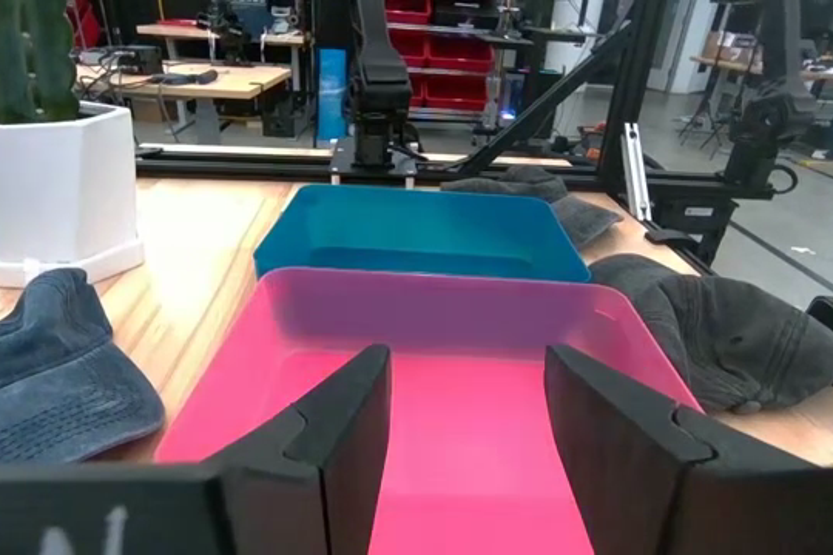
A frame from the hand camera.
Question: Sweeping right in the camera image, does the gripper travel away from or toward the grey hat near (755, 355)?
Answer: toward

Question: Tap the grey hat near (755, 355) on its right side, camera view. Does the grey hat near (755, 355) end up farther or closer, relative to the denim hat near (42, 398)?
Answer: closer

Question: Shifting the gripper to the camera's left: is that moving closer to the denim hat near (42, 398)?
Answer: yes

